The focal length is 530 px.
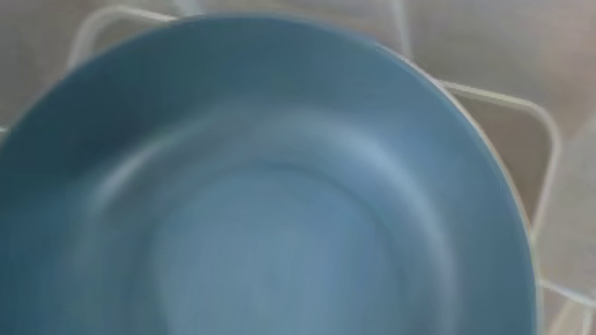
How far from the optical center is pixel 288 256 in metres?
0.217

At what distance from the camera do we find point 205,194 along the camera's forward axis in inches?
9.09

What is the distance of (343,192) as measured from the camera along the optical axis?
0.215m

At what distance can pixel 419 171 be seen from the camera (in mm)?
191

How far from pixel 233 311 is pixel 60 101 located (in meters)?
0.104

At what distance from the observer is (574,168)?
0.225 metres

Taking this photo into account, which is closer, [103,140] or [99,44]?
[103,140]

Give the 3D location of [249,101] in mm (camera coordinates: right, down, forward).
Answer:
(-19, -26, 220)

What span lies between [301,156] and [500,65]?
10.6cm

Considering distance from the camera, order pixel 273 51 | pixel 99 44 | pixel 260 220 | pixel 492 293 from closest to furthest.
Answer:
pixel 492 293 → pixel 273 51 → pixel 260 220 → pixel 99 44

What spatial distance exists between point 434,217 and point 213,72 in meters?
0.102

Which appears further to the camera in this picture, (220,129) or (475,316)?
(220,129)

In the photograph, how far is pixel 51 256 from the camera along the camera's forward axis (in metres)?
0.226

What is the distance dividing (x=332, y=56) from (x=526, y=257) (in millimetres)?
97

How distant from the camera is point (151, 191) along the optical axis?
0.234 metres

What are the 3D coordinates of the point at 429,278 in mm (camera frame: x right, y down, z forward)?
(49, 42, 191)

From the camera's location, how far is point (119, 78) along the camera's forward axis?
0.216 metres

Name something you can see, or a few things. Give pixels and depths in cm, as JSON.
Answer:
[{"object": "blue bowl", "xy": [237, 264], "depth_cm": 22.2}]
